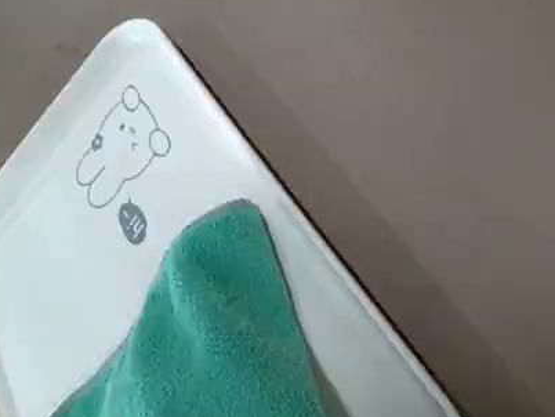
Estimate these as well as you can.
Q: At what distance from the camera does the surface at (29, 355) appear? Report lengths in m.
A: 0.305
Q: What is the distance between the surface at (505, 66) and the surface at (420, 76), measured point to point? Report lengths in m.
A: 0.034
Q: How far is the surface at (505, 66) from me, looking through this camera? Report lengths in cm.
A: 19.8
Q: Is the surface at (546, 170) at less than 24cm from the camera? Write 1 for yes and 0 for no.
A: 1
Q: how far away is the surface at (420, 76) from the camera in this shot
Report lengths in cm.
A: 21.7
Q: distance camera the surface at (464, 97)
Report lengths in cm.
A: 20.4
